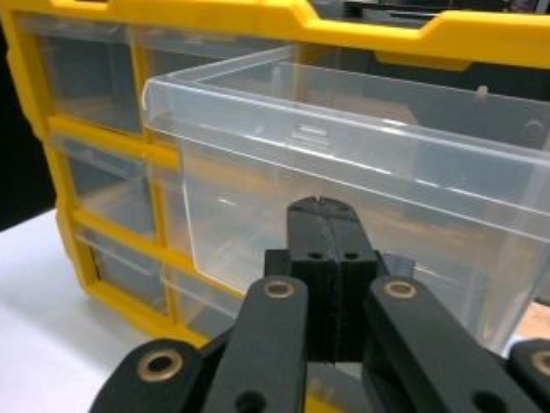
Query: Estimate the true distance between point (x=9, y=30) and point (x=16, y=370).
Result: approx 0.299 m
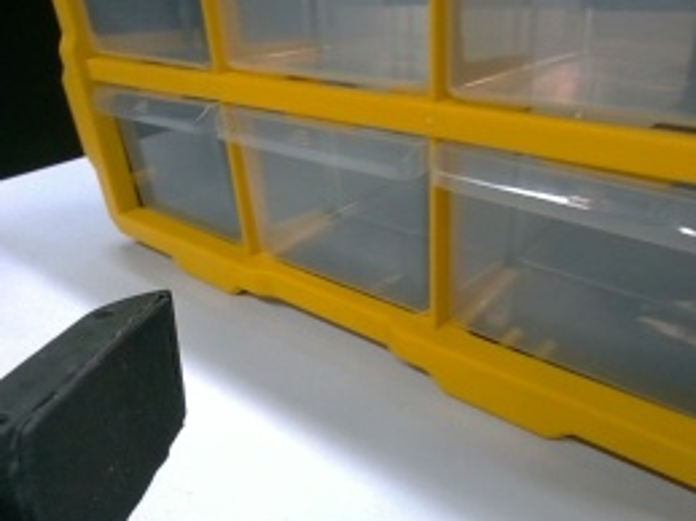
Query: Estimate the true distance between point (x=17, y=259) and point (x=339, y=208).
Result: approx 0.251 m
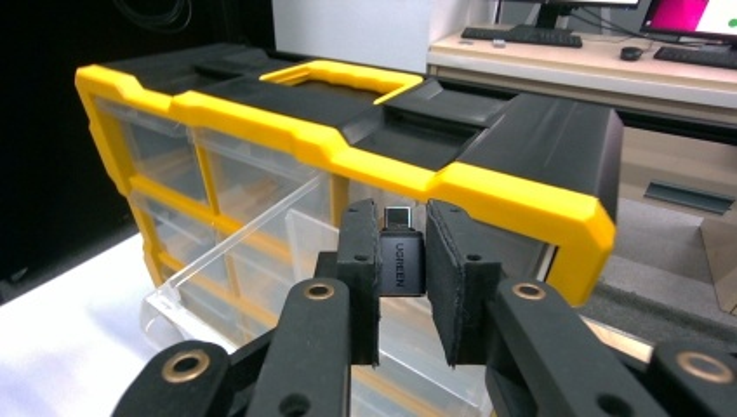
Query: Estimate the true distance between point (x=571, y=284) and point (x=131, y=96).
Result: approx 0.309 m
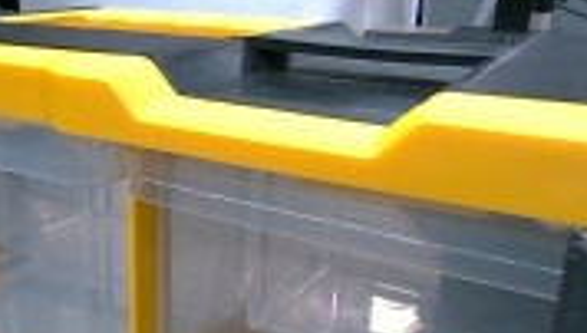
Query: Estimate the true distance between point (x=479, y=140) and point (x=64, y=133).
Result: approx 0.096 m
